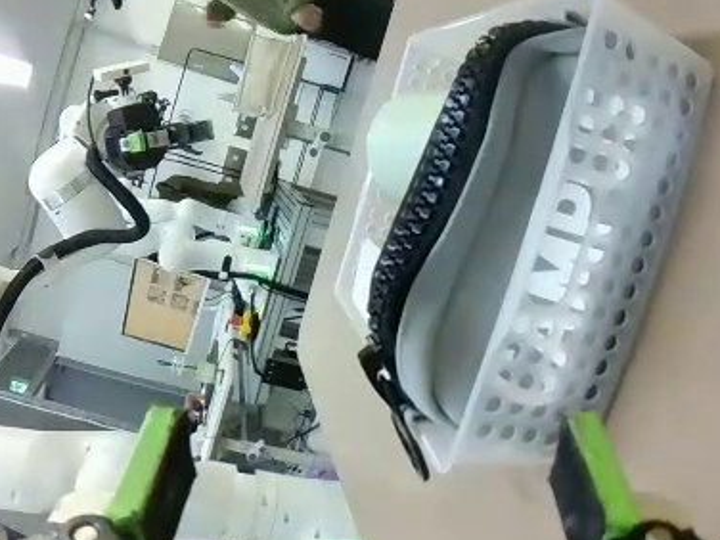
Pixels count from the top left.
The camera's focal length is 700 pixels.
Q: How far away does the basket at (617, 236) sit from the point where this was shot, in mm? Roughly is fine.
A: 285 millimetres
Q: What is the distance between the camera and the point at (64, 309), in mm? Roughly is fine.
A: 5051 millimetres
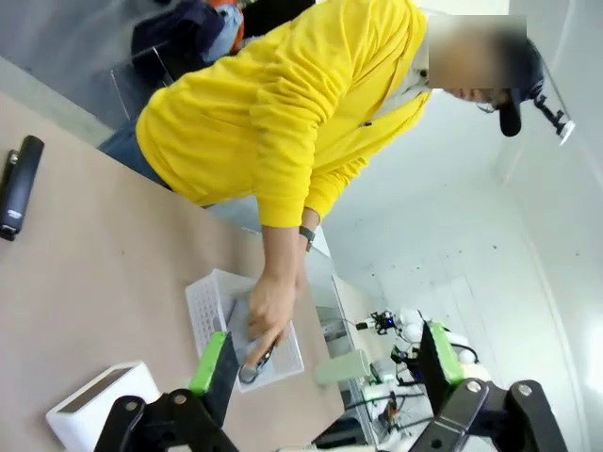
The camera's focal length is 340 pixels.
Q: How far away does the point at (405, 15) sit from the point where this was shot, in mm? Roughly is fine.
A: 533 millimetres
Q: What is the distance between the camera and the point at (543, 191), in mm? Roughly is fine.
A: 2665 millimetres
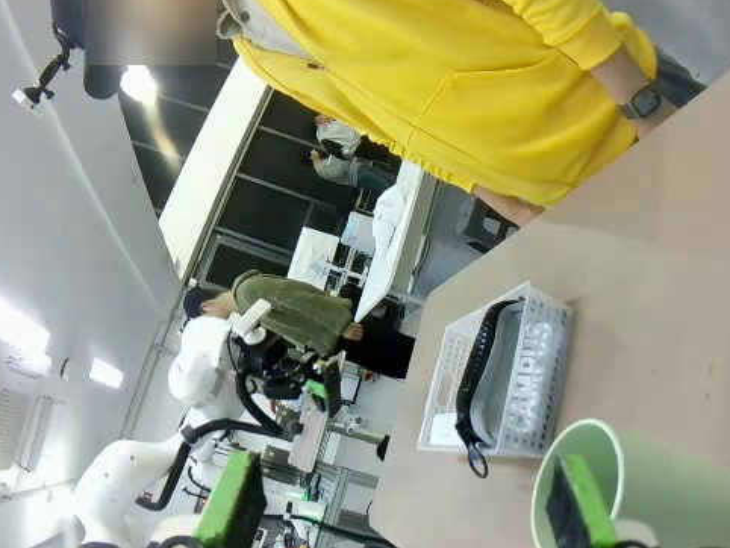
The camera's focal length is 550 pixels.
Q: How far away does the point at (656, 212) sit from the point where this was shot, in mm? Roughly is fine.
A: 569 millimetres
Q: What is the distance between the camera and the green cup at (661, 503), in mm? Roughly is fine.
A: 242 millimetres
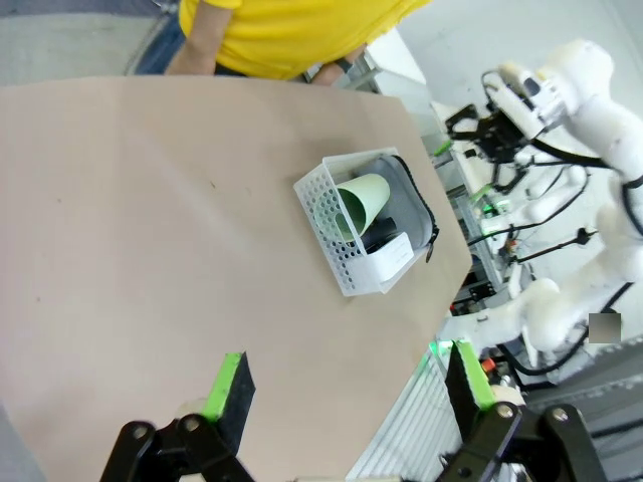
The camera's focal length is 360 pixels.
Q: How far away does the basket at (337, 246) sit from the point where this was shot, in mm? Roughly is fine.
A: 538 millimetres
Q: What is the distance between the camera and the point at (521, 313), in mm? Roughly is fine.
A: 943 millimetres
